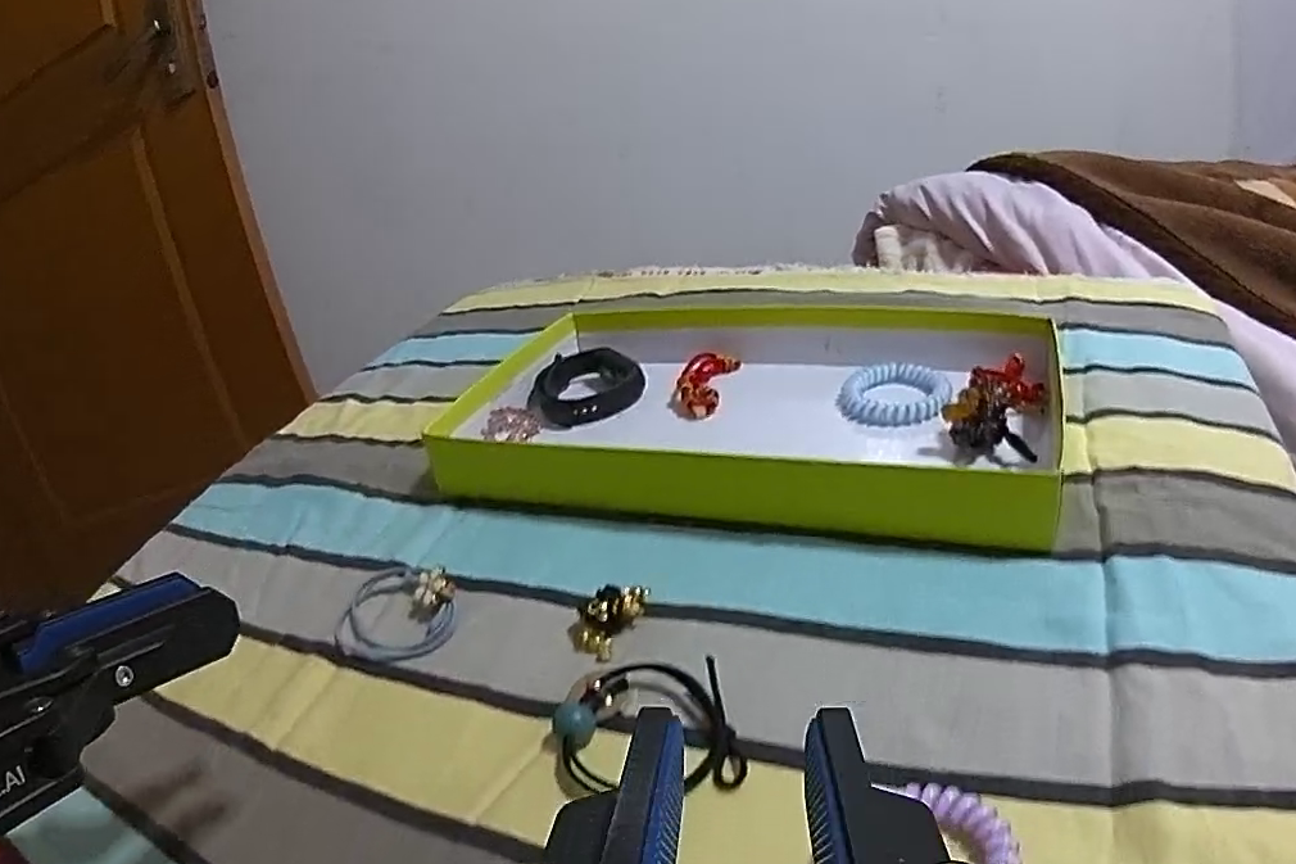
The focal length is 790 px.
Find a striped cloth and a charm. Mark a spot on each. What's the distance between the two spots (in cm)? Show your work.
Striped cloth: at (1160, 702), depth ≈ 20.9 cm
Charm: at (611, 609), depth ≈ 26.9 cm
Gap across the image ≈ 17.1 cm
Depth gap = 26.9 - 20.9 = 6.0 cm
Total distance = sqrt(gap across the image^2 + depth gap^2) = sqrt(17.1^2 + 6.0^2) = 18.1 cm
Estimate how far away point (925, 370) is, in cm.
38.1
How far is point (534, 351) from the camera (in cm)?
42.7
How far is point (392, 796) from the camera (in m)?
0.22
